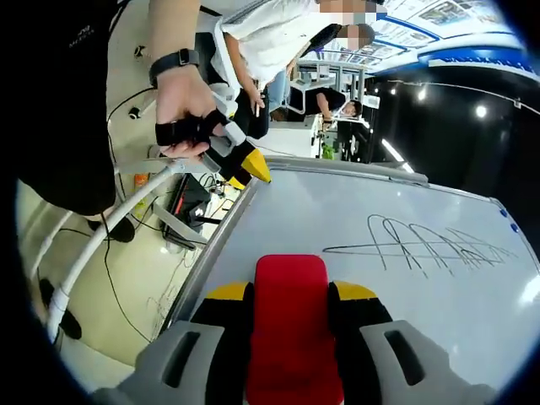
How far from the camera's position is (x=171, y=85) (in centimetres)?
14.2

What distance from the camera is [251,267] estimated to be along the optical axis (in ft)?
0.466

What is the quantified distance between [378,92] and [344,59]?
179.7cm

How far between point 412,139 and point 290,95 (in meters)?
2.637

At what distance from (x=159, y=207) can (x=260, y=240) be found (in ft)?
3.062

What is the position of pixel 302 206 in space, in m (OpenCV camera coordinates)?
(0.020, 0.002, 0.210)

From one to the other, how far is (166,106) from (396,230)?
303mm

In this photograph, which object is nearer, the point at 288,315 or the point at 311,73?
the point at 288,315

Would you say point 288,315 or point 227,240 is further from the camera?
point 227,240

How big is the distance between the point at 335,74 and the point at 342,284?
200.77 inches

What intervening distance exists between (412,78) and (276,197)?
14.024ft

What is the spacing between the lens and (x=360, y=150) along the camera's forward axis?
465.7 centimetres

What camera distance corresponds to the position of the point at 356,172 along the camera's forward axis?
28.0cm

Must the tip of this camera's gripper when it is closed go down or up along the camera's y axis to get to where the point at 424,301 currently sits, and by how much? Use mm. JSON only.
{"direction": "down", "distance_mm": 27}

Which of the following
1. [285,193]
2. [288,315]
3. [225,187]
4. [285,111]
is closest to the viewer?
[288,315]

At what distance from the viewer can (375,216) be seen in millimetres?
193

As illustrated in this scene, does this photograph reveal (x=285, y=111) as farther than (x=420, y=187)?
Yes

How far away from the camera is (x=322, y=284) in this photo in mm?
106

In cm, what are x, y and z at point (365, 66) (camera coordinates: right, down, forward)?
(181.6, -313.8, 282.6)

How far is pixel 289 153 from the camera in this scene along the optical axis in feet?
6.031

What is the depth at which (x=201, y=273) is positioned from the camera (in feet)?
0.429

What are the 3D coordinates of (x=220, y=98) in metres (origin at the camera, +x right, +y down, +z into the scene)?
(-0.103, -0.169, 0.233)

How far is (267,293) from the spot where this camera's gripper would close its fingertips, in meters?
0.036

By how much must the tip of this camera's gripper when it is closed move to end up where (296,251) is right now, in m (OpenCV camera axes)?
(-0.001, -0.013, 0.028)

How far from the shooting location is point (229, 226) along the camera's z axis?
181mm

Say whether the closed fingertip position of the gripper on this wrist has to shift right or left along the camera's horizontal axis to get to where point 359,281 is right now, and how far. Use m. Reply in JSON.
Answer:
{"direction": "right", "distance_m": 0.048}

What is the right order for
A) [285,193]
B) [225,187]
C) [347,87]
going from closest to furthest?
[285,193] → [225,187] → [347,87]
